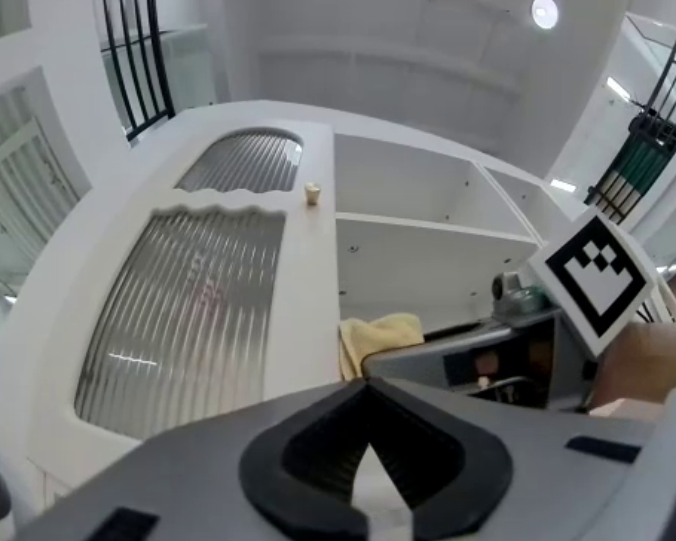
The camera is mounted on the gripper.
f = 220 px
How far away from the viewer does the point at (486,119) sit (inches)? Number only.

117.0

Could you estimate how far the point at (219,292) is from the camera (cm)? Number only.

20.2

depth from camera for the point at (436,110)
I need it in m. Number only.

3.008

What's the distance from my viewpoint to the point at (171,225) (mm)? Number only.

245

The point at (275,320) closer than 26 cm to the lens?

yes

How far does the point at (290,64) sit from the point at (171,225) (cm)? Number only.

387.2

